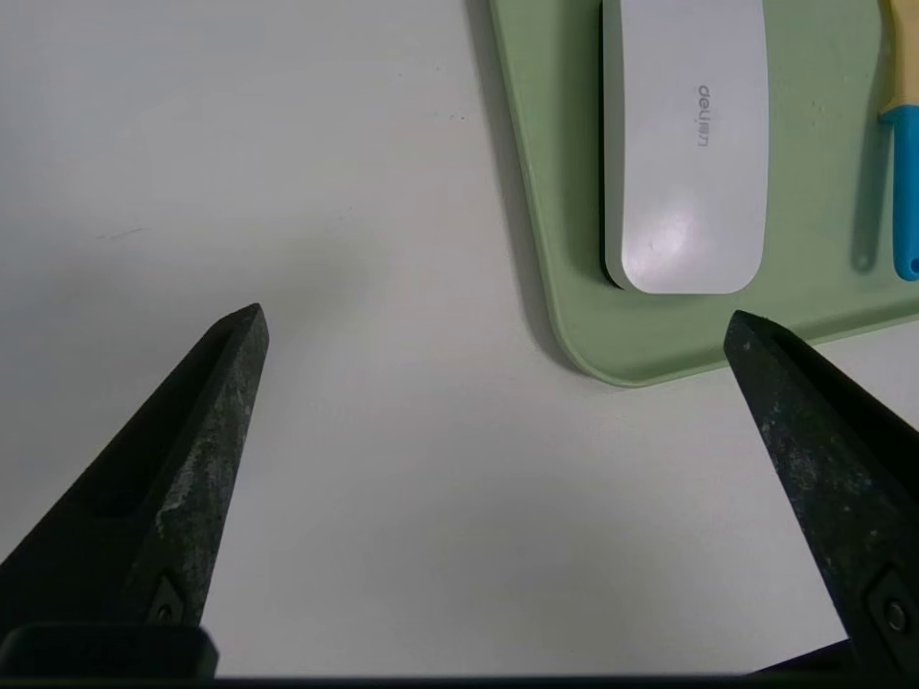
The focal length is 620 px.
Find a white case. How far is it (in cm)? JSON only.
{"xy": [682, 144], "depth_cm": 22.4}
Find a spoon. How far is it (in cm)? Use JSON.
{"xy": [909, 172], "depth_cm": 26.2}
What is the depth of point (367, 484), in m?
0.238
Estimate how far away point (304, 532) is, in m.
0.234
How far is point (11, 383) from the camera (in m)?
0.214
